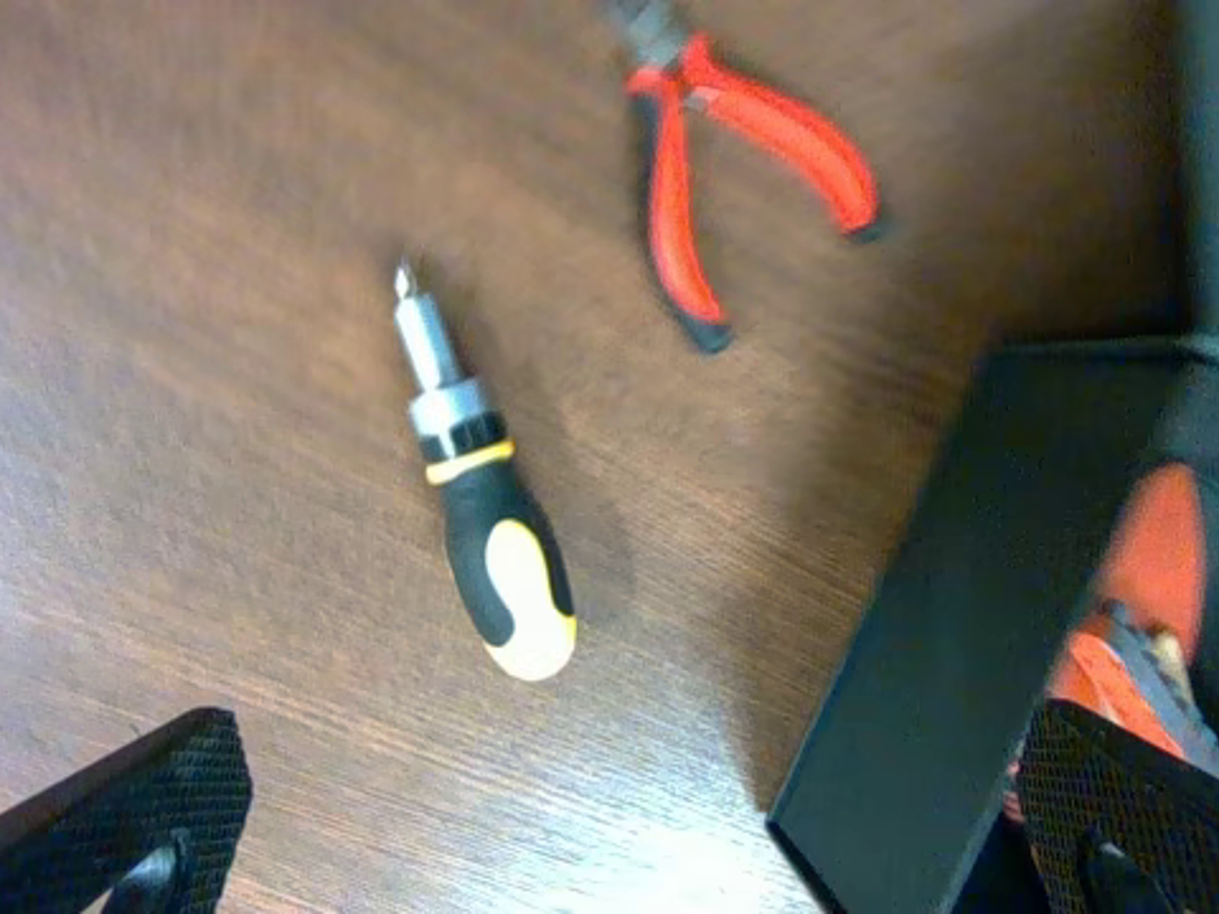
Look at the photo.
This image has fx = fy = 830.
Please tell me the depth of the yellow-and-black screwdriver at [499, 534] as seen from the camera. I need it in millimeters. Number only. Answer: 220
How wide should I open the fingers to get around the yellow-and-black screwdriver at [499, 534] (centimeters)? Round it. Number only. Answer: 2
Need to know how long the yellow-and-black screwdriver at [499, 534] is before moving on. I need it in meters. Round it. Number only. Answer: 0.12
